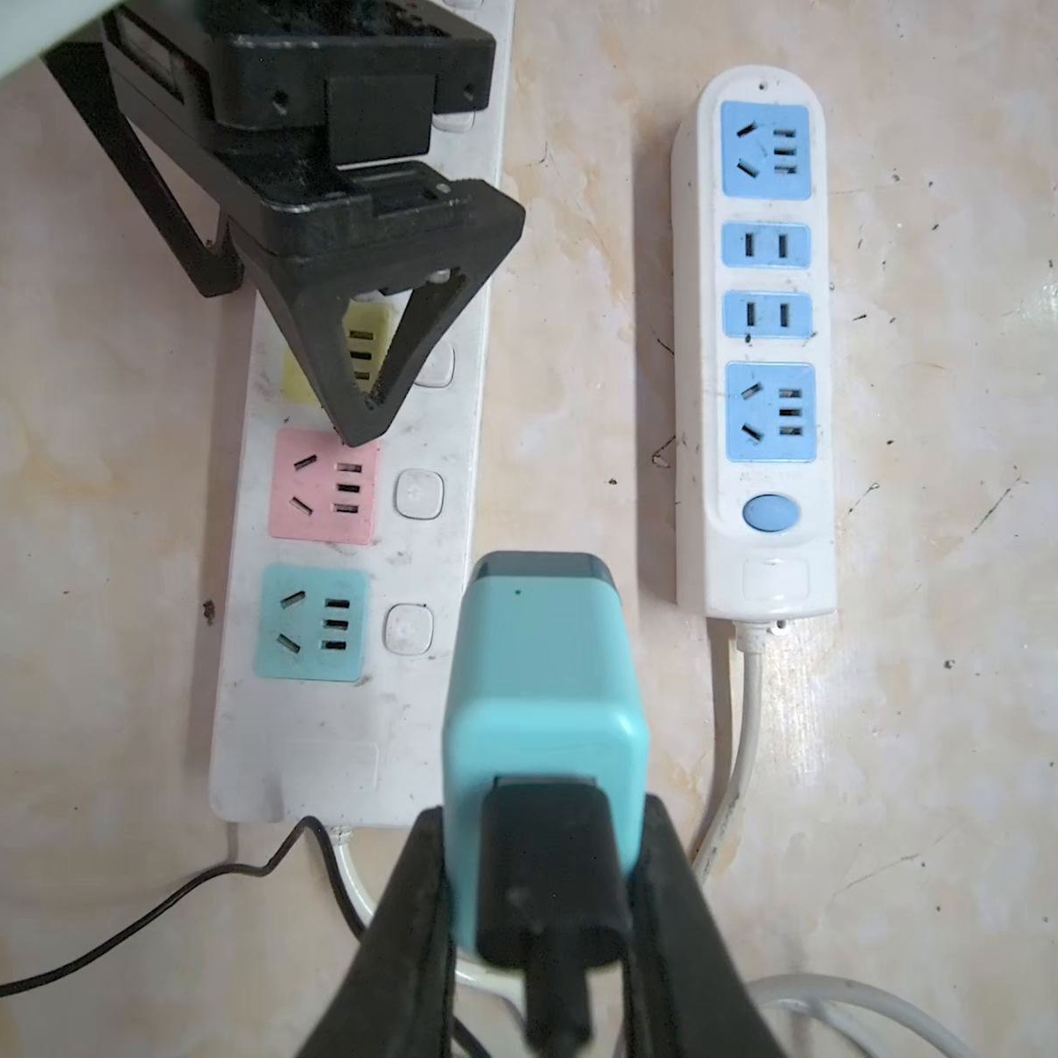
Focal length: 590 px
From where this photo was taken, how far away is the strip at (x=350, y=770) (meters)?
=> 0.193m or so.
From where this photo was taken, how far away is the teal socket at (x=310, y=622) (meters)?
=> 0.194m or so.
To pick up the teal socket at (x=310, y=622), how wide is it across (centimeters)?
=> Something like 3.3cm.
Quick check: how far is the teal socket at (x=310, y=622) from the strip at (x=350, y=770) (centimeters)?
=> ~4.7cm
